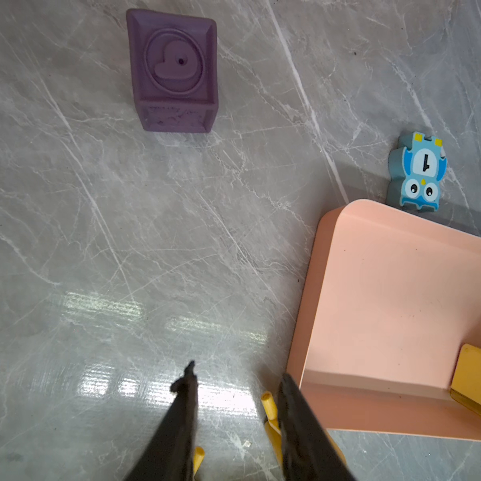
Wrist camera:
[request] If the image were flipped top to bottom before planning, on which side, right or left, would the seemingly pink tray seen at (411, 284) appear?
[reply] right
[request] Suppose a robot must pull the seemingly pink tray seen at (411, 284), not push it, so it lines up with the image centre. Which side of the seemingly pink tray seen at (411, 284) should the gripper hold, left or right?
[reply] left
